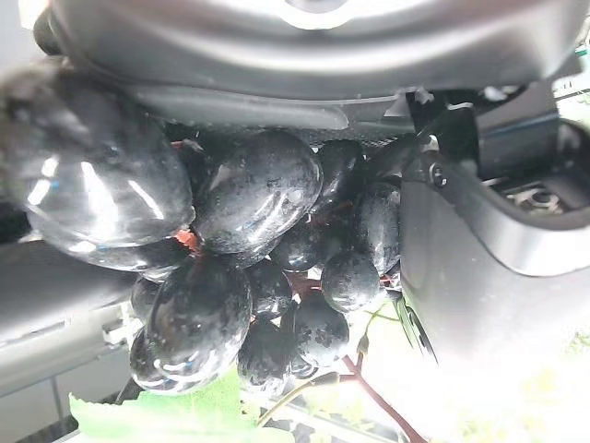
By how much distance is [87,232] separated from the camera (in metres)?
0.062

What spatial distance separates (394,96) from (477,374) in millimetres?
77

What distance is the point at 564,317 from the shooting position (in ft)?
0.207

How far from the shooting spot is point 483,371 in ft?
0.253

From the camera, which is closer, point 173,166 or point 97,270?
point 173,166

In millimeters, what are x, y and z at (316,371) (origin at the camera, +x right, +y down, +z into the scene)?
(3, 57, 114)

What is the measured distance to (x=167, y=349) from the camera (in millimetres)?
70

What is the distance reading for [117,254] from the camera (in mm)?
72

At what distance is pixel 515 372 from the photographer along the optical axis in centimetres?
7.6

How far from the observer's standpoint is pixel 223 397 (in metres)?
0.133

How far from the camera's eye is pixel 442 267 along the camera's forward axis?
72mm

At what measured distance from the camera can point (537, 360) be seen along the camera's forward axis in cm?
7.4

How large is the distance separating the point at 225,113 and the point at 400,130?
0.048 metres

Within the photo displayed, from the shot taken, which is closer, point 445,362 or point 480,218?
point 480,218

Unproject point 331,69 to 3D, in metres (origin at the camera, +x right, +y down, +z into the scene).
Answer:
(0.004, -0.031, 0.053)

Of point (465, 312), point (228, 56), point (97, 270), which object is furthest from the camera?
point (97, 270)

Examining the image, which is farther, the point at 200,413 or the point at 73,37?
the point at 200,413

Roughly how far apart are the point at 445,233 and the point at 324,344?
63 mm

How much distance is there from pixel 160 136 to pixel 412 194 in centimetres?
6.3

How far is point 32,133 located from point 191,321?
0.053 metres

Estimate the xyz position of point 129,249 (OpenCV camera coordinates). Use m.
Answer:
(-0.046, 0.005, 0.072)

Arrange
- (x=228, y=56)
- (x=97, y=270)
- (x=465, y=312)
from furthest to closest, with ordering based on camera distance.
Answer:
(x=97, y=270), (x=465, y=312), (x=228, y=56)

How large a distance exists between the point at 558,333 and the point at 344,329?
0.206 feet
